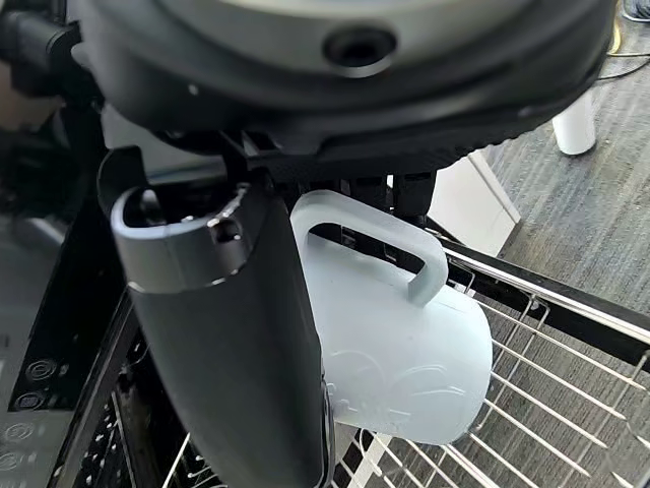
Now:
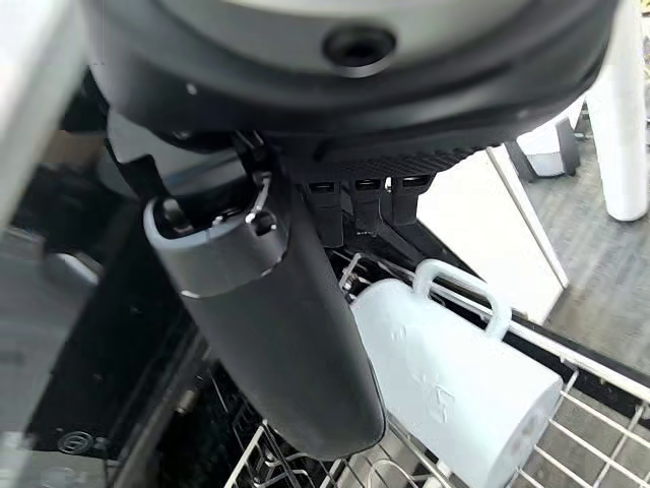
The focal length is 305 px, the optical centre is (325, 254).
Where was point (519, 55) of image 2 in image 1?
on the gripper
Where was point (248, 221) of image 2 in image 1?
moved
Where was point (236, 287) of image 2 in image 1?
on the gripper
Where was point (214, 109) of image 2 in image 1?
on the gripper
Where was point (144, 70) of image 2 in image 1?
on the gripper
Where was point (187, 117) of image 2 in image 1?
on the gripper
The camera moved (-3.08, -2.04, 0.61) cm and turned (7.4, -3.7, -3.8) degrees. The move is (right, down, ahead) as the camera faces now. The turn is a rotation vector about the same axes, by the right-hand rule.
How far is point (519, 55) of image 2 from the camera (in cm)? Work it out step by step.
Match in image 1: it moves with the camera, so can't triangulate
Estimated depth ≈ 4.1 cm
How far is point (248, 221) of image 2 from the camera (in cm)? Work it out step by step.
Match in image 1: it moved, so can't triangulate
Estimated depth ≈ 5.3 cm
